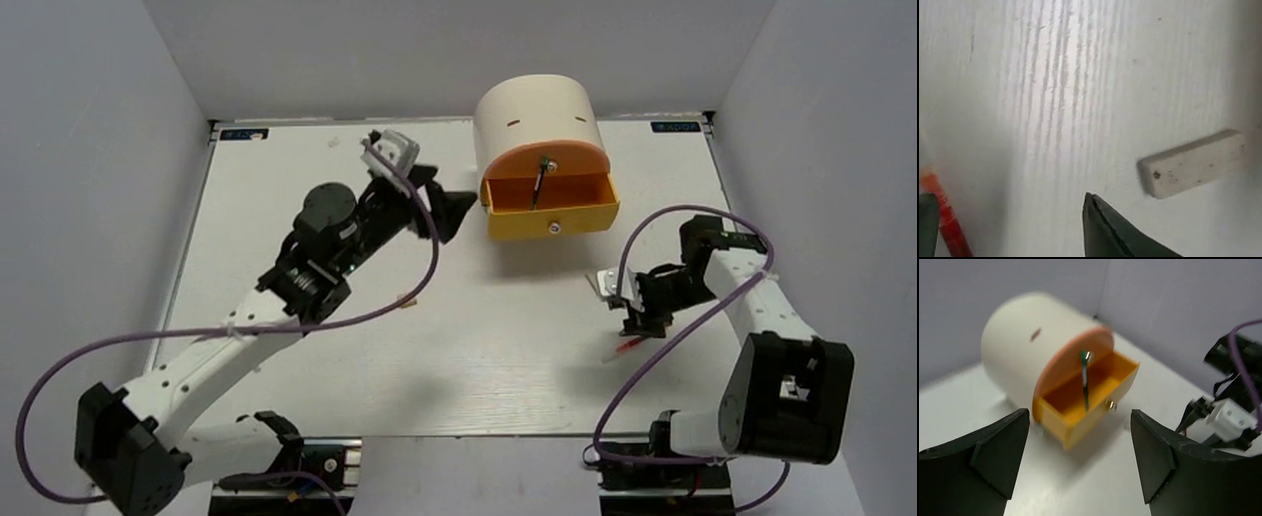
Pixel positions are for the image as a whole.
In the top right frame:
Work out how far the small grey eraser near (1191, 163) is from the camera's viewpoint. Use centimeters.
It's roughly 22 cm from the lens.
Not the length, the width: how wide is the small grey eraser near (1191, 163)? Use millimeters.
Approximately 23 mm.
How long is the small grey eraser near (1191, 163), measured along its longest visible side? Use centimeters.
Around 6 cm long.
